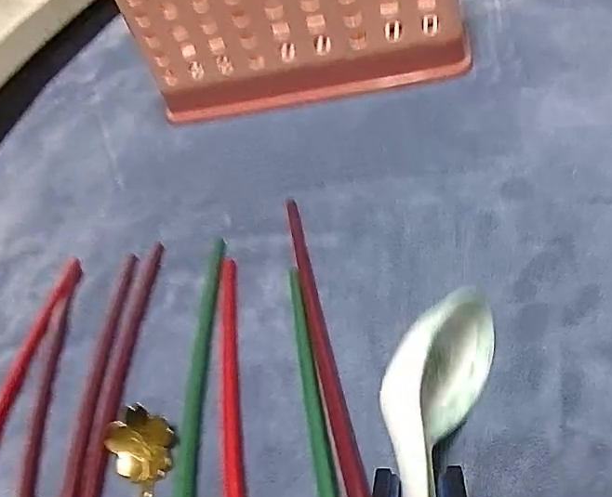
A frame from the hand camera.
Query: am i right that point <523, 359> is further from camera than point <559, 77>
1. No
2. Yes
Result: 1.
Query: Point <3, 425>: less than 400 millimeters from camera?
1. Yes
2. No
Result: 1.
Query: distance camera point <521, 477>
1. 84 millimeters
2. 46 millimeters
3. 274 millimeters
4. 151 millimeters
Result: 4.
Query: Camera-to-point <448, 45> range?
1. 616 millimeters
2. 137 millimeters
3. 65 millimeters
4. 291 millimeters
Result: 4.
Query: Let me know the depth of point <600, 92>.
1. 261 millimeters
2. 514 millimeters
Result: 1.
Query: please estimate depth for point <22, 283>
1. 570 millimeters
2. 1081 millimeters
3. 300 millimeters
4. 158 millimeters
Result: 3.
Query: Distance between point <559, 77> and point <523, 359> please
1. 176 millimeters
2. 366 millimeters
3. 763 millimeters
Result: 1.
